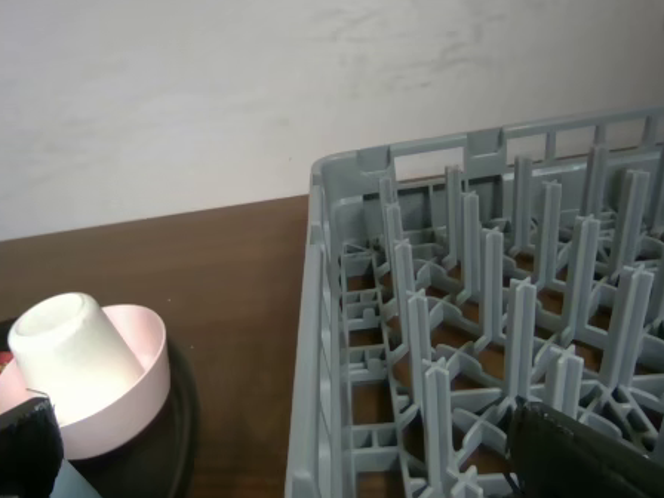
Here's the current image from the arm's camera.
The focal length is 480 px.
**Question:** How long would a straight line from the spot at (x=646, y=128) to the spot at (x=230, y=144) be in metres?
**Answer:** 0.429

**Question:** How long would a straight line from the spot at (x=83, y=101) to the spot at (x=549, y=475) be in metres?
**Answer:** 0.635

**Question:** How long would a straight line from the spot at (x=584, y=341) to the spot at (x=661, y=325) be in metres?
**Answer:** 0.047

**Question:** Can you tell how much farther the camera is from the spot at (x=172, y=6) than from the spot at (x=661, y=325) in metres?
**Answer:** 0.197

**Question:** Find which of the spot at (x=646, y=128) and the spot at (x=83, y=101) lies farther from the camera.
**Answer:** spot at (x=83, y=101)

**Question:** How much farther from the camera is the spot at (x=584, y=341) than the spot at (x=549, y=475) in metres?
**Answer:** 0.239

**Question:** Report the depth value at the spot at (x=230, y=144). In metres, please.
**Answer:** 0.599

